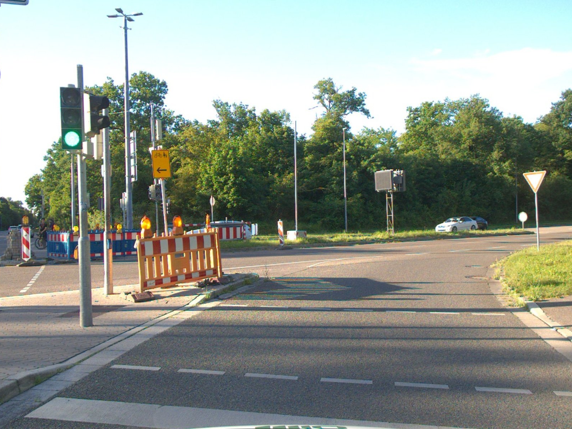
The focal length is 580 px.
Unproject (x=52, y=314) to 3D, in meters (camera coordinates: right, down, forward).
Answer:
(-3.72, 1.52, 9.11)

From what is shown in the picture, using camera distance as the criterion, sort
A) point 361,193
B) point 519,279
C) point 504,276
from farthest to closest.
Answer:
point 361,193 → point 504,276 → point 519,279

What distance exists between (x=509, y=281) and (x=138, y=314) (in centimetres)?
782

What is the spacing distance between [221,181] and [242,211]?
3.54 meters

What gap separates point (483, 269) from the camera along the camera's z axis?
1620cm

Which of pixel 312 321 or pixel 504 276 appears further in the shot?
pixel 504 276

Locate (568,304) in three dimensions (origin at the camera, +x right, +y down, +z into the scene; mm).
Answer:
(4607, 1401, 9547)

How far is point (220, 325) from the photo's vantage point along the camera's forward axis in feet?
26.3

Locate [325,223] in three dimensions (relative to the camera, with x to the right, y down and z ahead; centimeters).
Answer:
(408, 88, 5946)

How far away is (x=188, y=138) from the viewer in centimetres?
6084

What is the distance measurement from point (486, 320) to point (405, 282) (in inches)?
175

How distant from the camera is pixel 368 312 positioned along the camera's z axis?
30.0ft

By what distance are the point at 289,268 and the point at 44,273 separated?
7093 mm

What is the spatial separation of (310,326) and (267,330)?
0.65 metres

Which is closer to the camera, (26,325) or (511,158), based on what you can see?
(26,325)

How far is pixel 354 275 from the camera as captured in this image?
14.8 m

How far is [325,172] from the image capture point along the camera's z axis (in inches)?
2541

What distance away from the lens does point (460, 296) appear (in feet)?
36.3

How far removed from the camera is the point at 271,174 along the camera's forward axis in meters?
59.7

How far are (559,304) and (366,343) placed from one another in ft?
14.0

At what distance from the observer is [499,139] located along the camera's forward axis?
76.2 meters

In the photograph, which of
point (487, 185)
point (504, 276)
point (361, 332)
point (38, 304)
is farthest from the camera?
point (487, 185)
